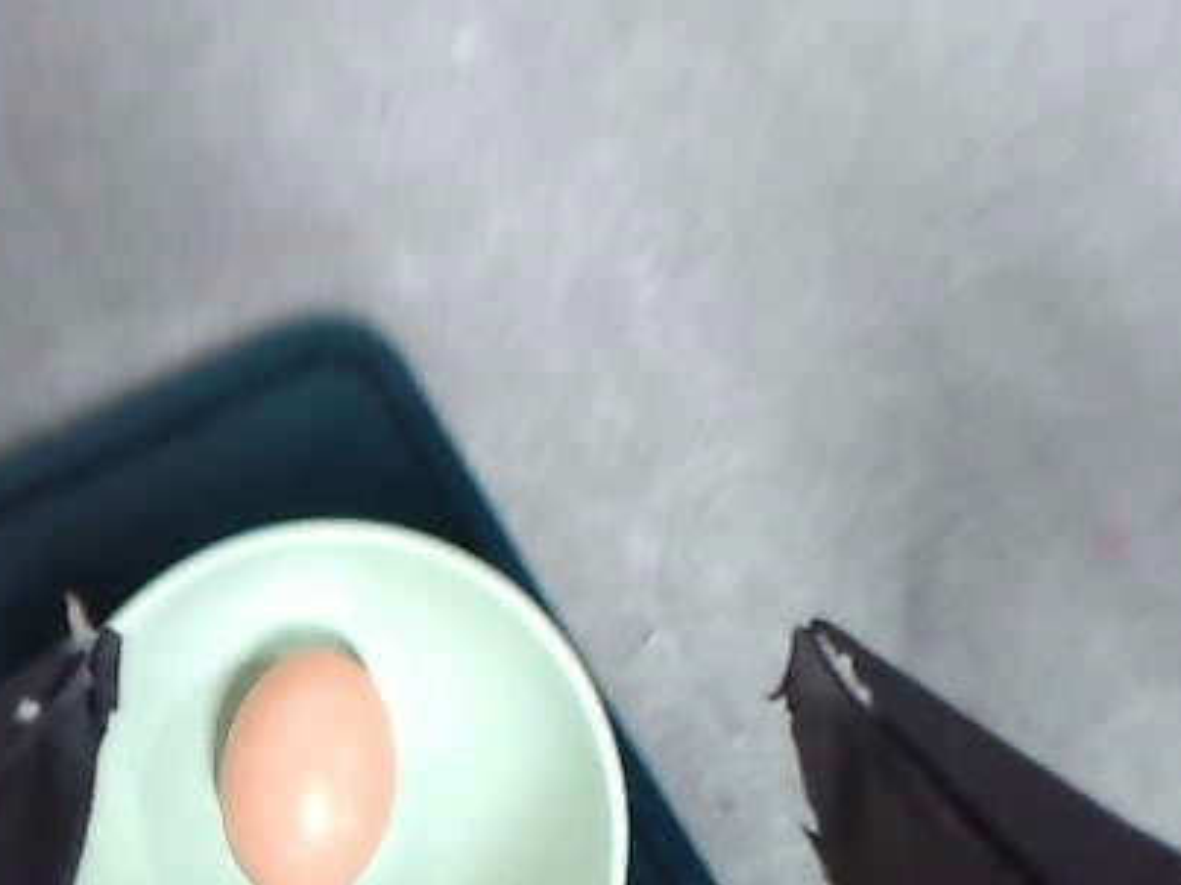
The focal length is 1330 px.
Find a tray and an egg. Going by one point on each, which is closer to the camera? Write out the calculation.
Tray: pixel (300, 423), depth ~ 40.1 cm
Egg: pixel (306, 760), depth ~ 33.9 cm
Comparison: 33.9 < 40.1
Answer: egg
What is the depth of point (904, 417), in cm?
44.3
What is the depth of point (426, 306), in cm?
42.7
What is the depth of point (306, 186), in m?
0.437
